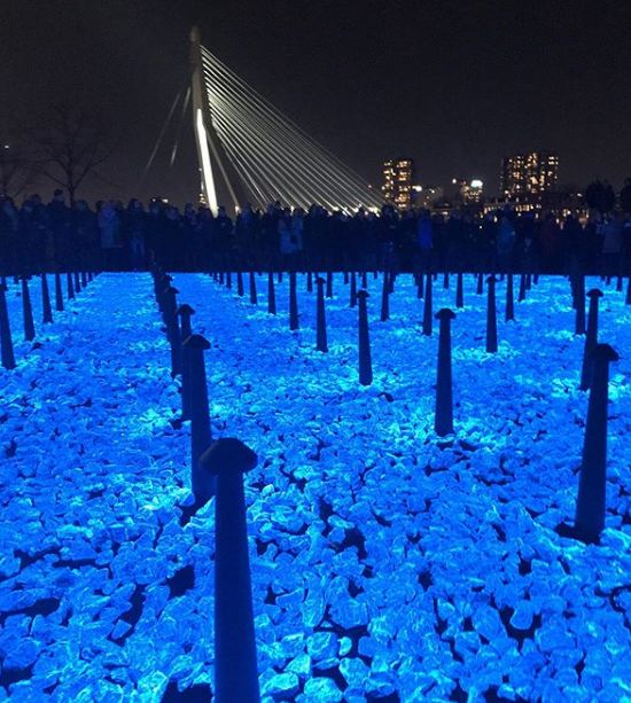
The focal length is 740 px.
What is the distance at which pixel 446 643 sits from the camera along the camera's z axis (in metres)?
3.33

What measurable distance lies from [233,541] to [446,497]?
277 cm

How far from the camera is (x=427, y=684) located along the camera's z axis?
3045 mm

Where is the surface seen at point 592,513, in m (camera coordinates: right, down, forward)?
(1.63, 0.95, 4.35)

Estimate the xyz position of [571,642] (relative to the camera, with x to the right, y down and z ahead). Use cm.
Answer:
(114, 130, 329)

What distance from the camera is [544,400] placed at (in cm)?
767

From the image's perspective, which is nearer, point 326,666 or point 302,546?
point 326,666

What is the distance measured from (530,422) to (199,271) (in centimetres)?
2339

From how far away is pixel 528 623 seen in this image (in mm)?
3486

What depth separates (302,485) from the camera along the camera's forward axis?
537 cm

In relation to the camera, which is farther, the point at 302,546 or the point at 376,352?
the point at 376,352

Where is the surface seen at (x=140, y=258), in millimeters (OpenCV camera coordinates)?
(-6454, -3428, 27328)

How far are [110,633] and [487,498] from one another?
104 inches

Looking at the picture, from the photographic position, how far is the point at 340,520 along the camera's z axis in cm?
474

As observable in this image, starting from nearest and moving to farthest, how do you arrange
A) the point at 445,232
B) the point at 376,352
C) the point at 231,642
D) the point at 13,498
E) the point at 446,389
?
the point at 231,642, the point at 13,498, the point at 446,389, the point at 376,352, the point at 445,232

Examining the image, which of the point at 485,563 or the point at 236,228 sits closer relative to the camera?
the point at 485,563

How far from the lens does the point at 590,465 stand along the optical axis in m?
4.27

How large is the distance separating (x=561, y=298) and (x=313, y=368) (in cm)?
1072

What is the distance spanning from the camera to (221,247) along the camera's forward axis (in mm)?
24891

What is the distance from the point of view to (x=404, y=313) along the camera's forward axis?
15.4 m

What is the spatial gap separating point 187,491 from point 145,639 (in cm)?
188

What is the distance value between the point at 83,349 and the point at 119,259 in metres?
17.9

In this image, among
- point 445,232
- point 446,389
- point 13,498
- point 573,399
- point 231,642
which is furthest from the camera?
point 445,232
